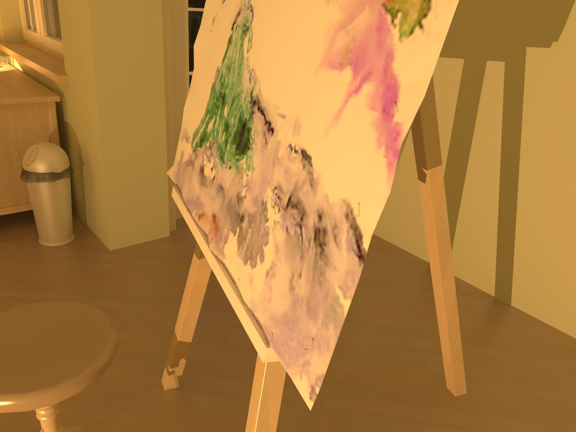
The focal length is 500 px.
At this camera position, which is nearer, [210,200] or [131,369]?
[210,200]

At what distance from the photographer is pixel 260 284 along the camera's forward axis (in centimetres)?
94

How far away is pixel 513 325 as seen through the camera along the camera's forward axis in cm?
225

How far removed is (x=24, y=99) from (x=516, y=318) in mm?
2661

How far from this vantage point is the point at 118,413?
5.40ft

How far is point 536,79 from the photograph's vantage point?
6.89 feet

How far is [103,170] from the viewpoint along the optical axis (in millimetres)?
2459

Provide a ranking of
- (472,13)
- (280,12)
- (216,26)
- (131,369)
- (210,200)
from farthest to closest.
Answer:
(472,13) > (131,369) > (216,26) > (210,200) > (280,12)

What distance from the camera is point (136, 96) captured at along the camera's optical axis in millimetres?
2430

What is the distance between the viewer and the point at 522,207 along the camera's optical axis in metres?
2.26

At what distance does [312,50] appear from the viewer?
2.79 feet

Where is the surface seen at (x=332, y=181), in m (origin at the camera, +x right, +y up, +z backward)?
(0.07, 0.05, -0.75)

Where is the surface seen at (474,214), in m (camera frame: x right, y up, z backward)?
(0.92, 0.01, -2.47)

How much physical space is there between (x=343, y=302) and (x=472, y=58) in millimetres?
1983

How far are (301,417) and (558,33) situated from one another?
1779mm

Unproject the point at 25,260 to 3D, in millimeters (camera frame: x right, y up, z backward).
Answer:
(-1312, -221, -2493)

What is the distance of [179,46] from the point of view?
267 centimetres

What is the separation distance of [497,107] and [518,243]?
634 mm

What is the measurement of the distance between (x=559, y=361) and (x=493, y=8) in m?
1.53

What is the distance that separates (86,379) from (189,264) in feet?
5.00

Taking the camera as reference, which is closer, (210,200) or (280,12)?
(280,12)

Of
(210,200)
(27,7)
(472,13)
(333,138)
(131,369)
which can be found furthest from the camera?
(27,7)

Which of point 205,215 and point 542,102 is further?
point 542,102
